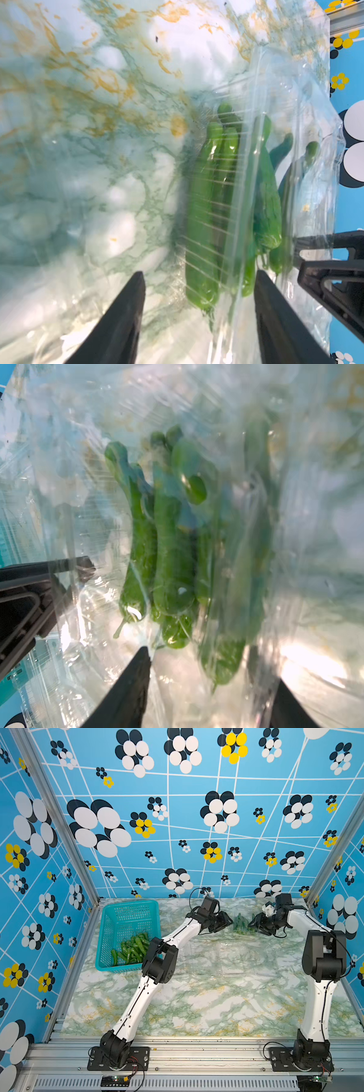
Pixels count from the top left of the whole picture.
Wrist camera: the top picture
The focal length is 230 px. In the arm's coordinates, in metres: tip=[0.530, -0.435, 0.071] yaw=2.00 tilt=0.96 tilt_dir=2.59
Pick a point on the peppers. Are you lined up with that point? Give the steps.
Peppers: at (204, 210)
Going straight down, the gripper lands at: (132, 256)
Error right in the image ≈ 0.044 m
Error up in the image ≈ 0.019 m
Image right, in the arm's axes = (cos(yaw), sin(yaw)) = (cos(2.00), sin(2.00)) = (-0.416, 0.909)
Image up, in the arm's axes = (-sin(yaw), cos(yaw)) = (-0.909, -0.416)
Move = error right * image right + error up * image up = 0.044 * (-0.416, 0.909) + 0.019 * (-0.909, -0.416) = (-0.036, 0.032) m
New position = tip + move = (0.530, -0.435) + (-0.036, 0.032) = (0.494, -0.403) m
Distance to move = sqrt((-0.036)^2 + 0.032^2) = 0.048 m
Lined up (within 0.02 m)? 0.048 >= 0.02, so no
